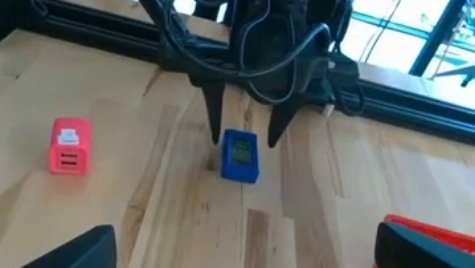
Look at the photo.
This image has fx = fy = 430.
> The red block @ (72, 128), relative to the gripper: left side or right side? Reply in plain English.
Left for the red block @ (72, 128).
> how much further does the gripper need to advance to be level with the red block @ (72, 128)
Reply in plain English.
Roughly 26.6 cm.
